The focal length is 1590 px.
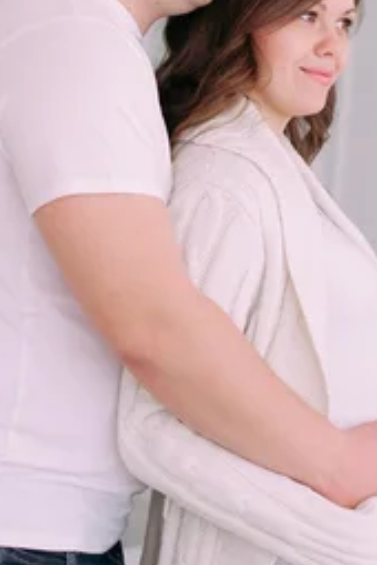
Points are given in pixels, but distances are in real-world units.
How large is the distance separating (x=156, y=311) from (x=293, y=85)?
443 millimetres

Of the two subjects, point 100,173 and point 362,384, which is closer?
point 100,173

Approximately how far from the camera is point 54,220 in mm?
1349

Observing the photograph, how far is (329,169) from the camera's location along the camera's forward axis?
4.45 metres

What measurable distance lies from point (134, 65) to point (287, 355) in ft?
1.02

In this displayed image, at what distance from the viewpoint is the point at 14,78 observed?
1.38 meters

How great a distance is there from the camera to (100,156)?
4.39ft

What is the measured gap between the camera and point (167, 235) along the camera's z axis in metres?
1.36

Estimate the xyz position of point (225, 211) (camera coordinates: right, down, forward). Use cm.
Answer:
(3, -7, 149)

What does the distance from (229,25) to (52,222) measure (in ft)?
1.47

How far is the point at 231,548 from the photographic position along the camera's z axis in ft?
4.87

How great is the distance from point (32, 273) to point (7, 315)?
4cm

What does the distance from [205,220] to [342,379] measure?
22 centimetres

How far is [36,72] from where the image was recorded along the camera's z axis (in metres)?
1.37

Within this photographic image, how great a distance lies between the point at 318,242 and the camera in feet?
5.03

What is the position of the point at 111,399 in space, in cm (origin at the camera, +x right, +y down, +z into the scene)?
(-7, 11, 149)

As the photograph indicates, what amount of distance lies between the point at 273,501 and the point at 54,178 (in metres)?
0.34

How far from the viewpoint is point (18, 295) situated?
1.43 m

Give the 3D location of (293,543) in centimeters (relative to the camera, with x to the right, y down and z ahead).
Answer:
(9, 23, 142)
